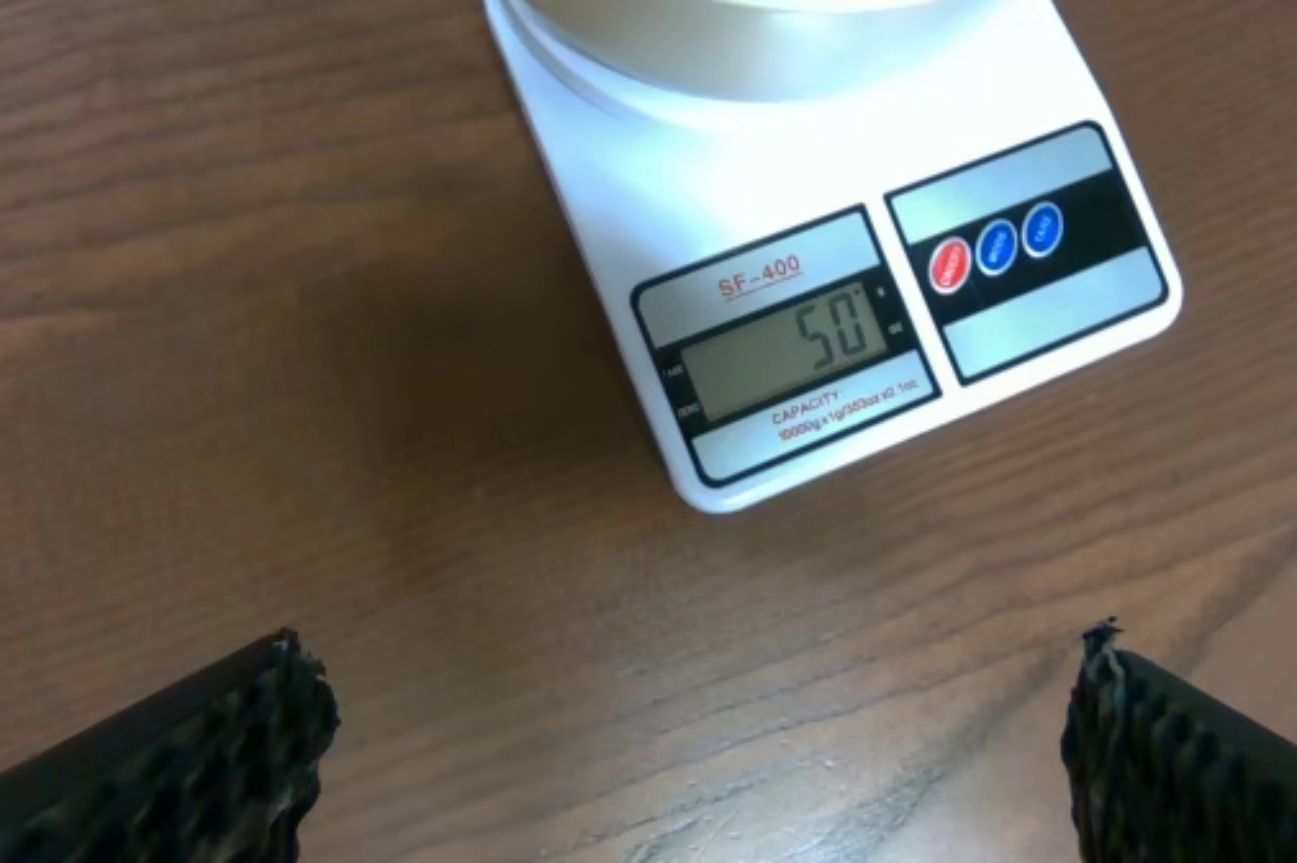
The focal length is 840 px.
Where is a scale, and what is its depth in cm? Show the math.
Position in the image: (879, 250)
Opposite edges: (579, 242), (1075, 44)
Size in pixels = sqrt((1075 - 579)**2 + (242 - 44)**2) = 534 px
Real size ~ 15.1 cm
Depth = focal length * real size / size in pixels = 840 * 15.1 / 534 = 23.8 cm
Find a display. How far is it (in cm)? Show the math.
Position in the image: (815, 337)
Opposite edges: (695, 385), (874, 315)
Size in pixels = sqrt((874 - 695)**2 + (385 - 315)**2) = 192 px
Real size ~ 5.1 cm
Depth = focal length * real size / size in pixels = 840 * 5.1 / 192 = 22.3 cm
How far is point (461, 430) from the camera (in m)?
0.223
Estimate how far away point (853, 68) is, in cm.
17.3
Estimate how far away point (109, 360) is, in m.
0.221
